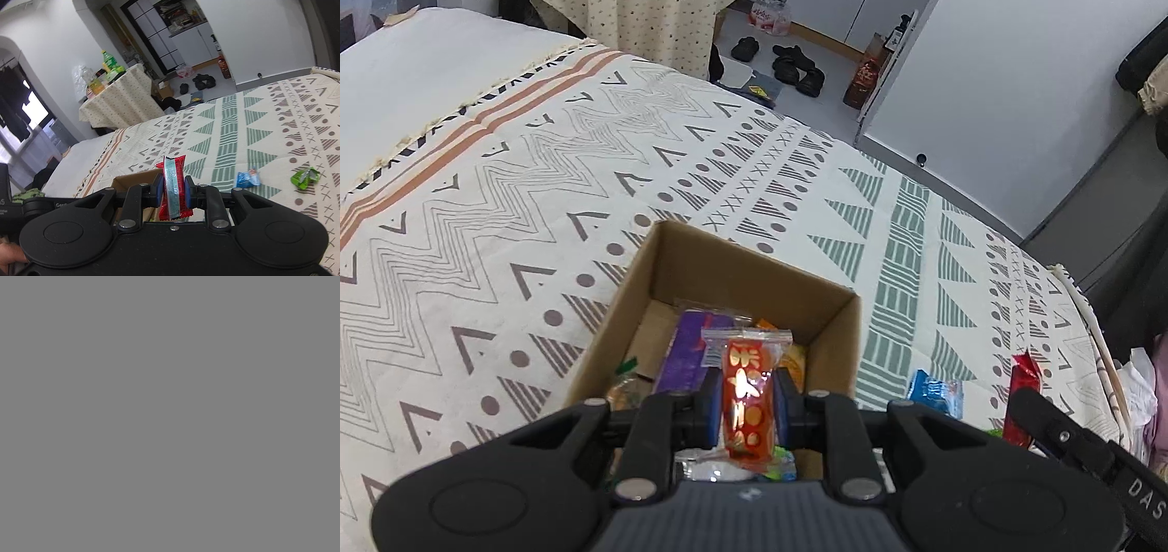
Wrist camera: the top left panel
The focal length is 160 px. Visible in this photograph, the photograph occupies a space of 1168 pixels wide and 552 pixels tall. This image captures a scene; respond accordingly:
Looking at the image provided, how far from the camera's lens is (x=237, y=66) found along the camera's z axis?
129.5cm

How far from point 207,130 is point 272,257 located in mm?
478

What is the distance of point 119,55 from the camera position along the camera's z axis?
1694mm

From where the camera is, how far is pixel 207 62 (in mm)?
2416

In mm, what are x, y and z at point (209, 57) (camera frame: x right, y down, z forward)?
(593, -1382, 2350)

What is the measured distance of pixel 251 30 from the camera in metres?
0.996

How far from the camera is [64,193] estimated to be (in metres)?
0.685

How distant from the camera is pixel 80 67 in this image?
5.130 ft

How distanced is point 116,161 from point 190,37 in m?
2.388

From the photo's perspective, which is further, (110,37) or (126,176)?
(110,37)

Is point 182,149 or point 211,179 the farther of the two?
point 182,149

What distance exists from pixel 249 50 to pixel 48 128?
316.9 centimetres

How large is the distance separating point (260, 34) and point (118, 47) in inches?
105.59

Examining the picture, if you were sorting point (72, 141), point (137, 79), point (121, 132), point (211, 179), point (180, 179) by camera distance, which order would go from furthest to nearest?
point (72, 141)
point (137, 79)
point (121, 132)
point (211, 179)
point (180, 179)

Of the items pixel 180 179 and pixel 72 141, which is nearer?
pixel 180 179

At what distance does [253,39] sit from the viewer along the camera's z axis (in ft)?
3.452

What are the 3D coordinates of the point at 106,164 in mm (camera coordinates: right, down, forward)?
(-315, 117, 682)

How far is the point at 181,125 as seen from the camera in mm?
605

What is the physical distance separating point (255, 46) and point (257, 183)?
4.466 ft

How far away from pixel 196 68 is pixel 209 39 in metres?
0.569

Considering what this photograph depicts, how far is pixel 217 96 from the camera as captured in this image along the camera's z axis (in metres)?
1.577

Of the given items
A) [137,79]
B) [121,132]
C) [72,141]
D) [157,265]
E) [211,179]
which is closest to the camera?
[157,265]

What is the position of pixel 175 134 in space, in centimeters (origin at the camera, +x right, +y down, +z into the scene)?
(0.5, -1.7, 58.0)
